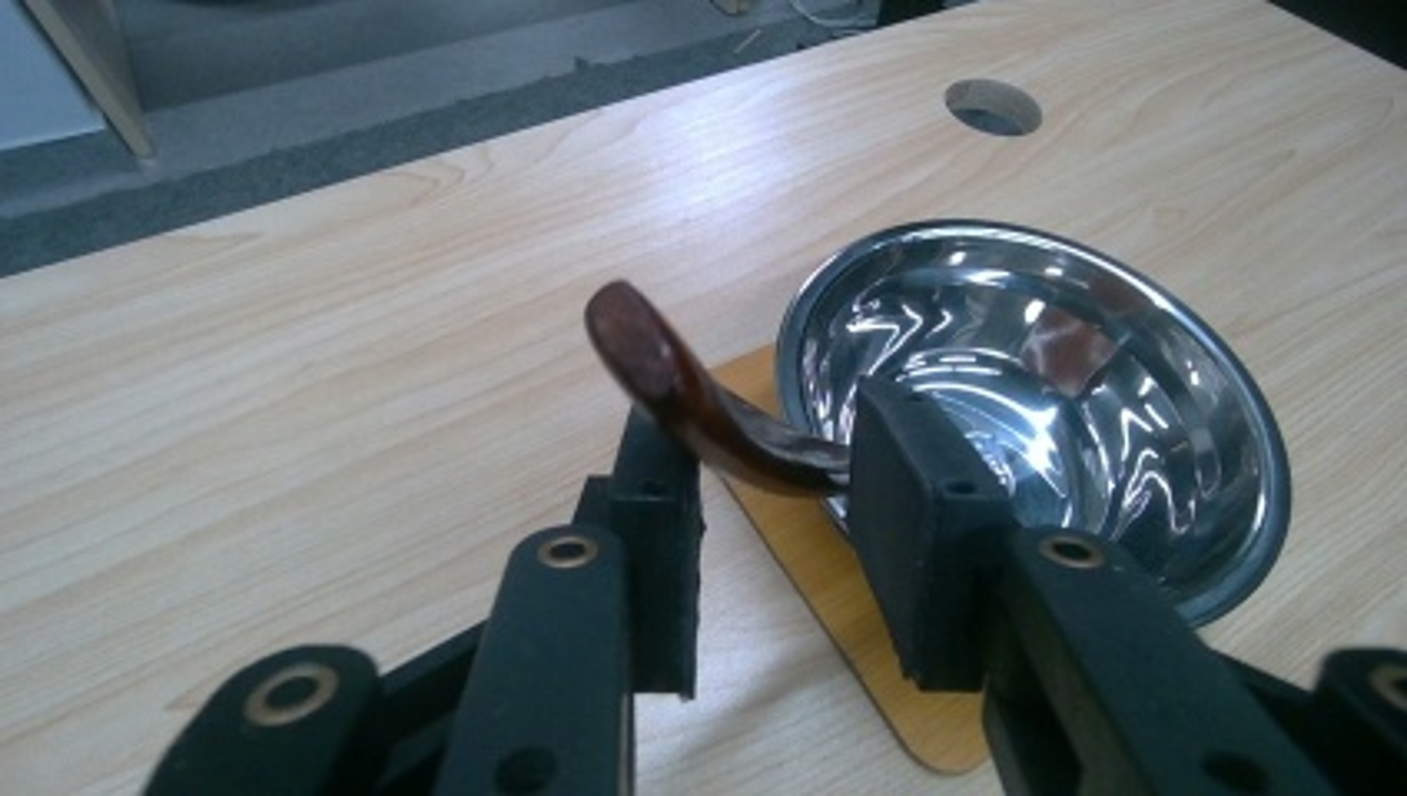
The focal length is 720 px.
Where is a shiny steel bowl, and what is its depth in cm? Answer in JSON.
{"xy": [1096, 393], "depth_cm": 22.3}
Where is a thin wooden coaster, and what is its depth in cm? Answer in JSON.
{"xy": [934, 721], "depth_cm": 18.7}
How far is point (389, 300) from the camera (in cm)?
26.1
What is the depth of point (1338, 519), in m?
0.23
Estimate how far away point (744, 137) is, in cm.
33.2
